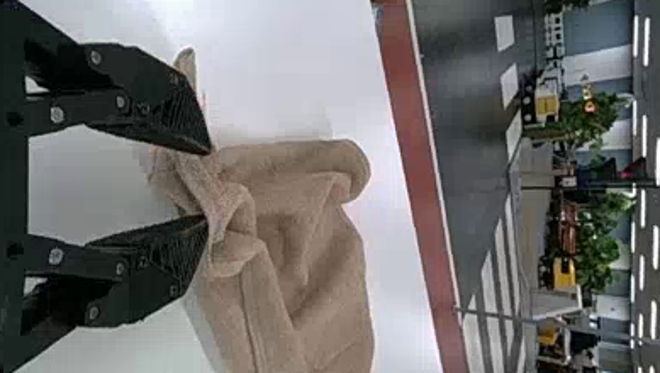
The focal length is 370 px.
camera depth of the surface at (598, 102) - 827.9 cm
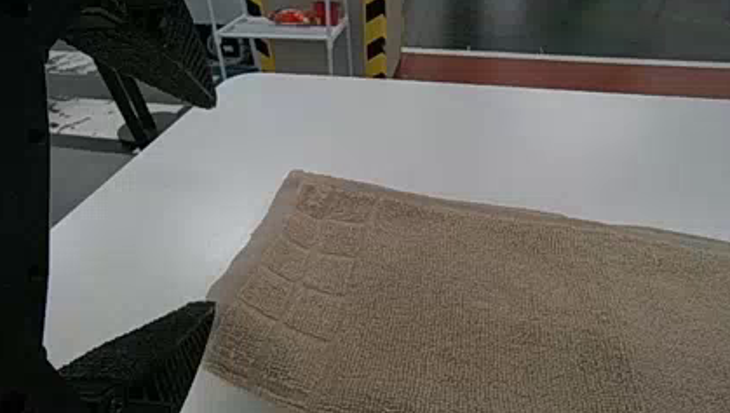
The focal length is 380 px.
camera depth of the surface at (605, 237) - 25.1 cm
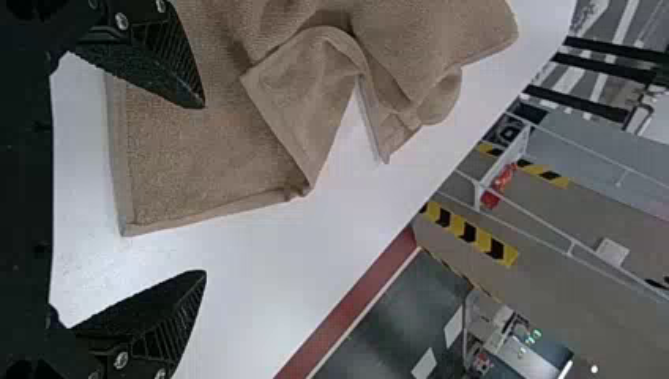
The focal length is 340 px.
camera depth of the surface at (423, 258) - 353.1 cm
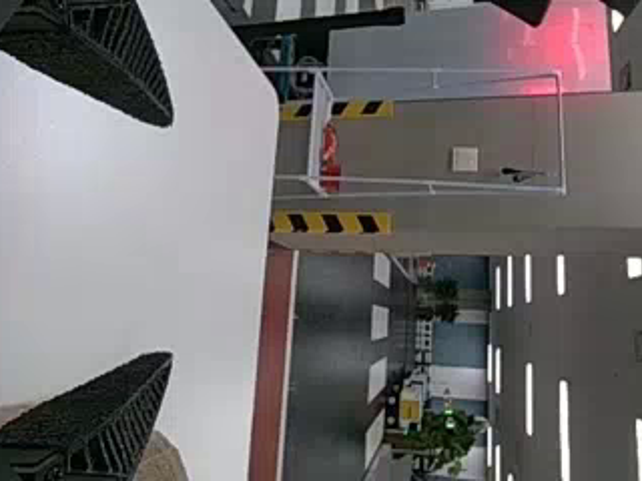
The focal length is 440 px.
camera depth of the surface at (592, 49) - 220.3 cm
